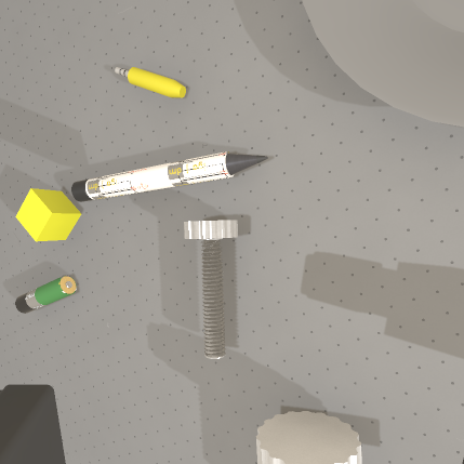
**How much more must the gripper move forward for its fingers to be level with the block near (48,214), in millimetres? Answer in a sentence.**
Looking down the gripper's axis, the fingertips are behind the block near (48,214) by 168 mm.

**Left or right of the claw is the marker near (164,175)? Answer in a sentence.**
Relative to the end effector, the marker near (164,175) falls on the left.

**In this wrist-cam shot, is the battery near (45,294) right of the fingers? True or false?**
False.

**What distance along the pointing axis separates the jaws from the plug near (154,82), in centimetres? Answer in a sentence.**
The forward offset of the plug near (154,82) from the gripper's fingertips along the approach axis is 16.7 cm.

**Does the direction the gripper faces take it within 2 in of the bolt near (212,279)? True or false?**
True.

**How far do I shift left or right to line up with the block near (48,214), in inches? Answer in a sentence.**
The left/right gap between the gripper fingers and the block near (48,214) measures 4.6 in to the left.

